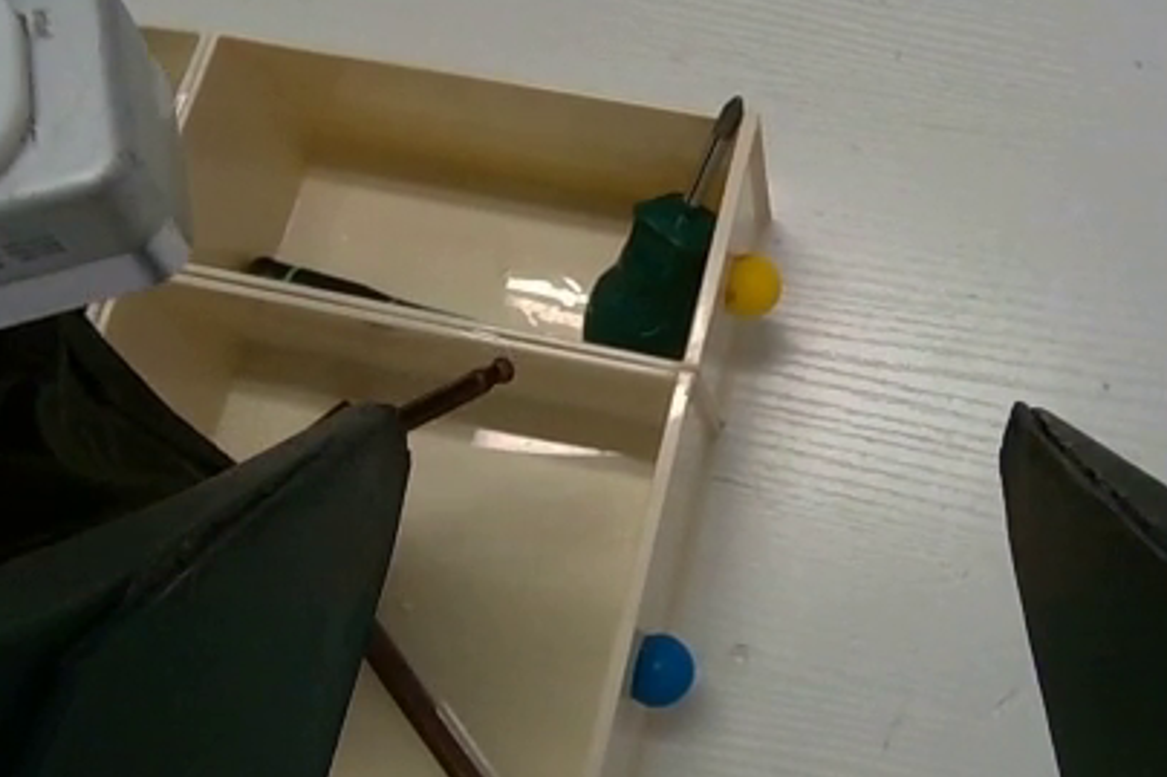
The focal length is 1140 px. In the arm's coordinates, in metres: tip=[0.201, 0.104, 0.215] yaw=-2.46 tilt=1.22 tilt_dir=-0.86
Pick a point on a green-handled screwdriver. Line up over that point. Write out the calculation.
Green-handled screwdriver: at (642, 304)
Spot straight below the gripper: (791, 581)
Offset right in the image ≈ -0.040 m
Offset up in the image ≈ 0.075 m
Image right, in the arm's axes = (cos(yaw), sin(yaw)) = (cos(-2.46), sin(-2.46)) = (-0.777, -0.630)
Image up, in the arm's axes = (-sin(yaw), cos(yaw)) = (0.630, -0.777)
Move = offset right × image right + offset up × image up = -0.040 × (-0.777, -0.630) + 0.075 × (0.630, -0.777) = (0.078, -0.033) m
New position = tip + move = (0.201, 0.104) + (0.078, -0.033) = (0.279, 0.071) m
Distance to move = √(0.078² + (-0.033)²) = 0.085 m
Lined up before moving (within 0.02 m)? 0.085 ≥ 0.02, so no
